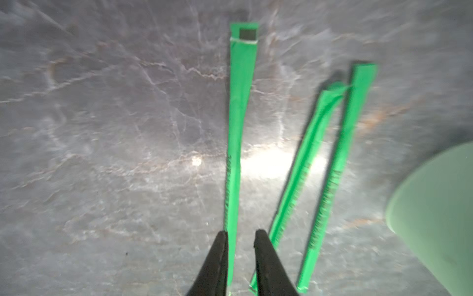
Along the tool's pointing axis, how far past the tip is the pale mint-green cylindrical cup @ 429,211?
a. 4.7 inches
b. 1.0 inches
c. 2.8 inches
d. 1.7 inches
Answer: b
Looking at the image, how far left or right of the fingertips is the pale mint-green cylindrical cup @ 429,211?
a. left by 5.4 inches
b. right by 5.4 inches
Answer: b
